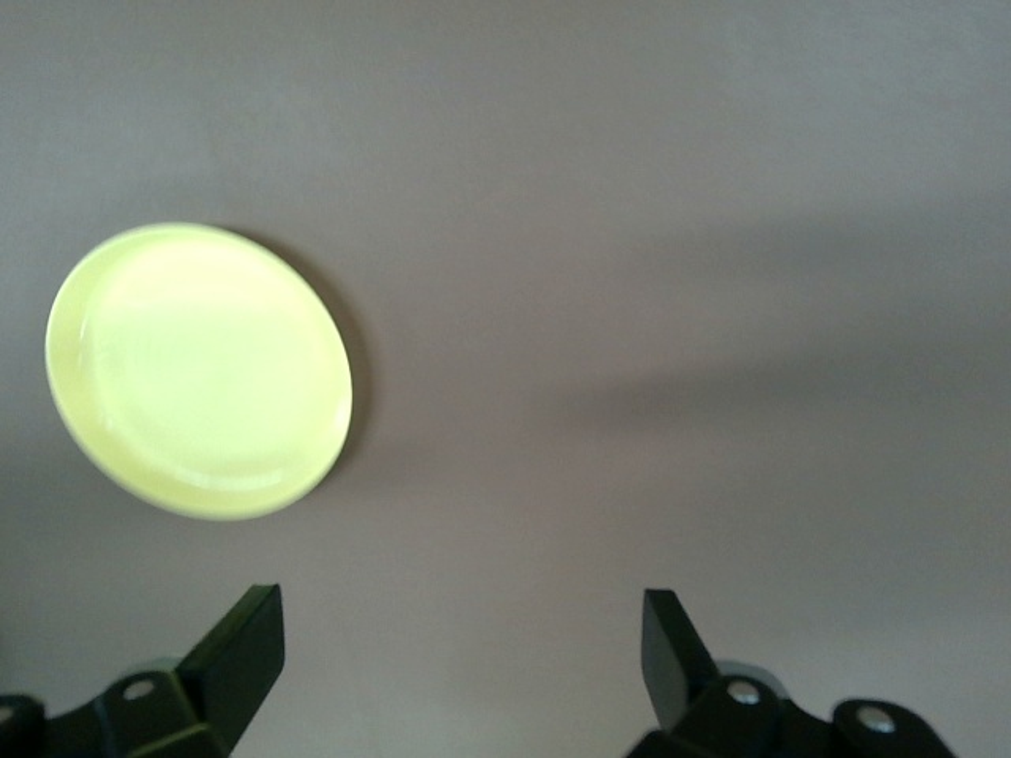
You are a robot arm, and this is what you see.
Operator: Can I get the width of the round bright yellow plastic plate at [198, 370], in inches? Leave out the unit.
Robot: 7.3
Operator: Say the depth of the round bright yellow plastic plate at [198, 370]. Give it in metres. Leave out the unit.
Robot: 0.379
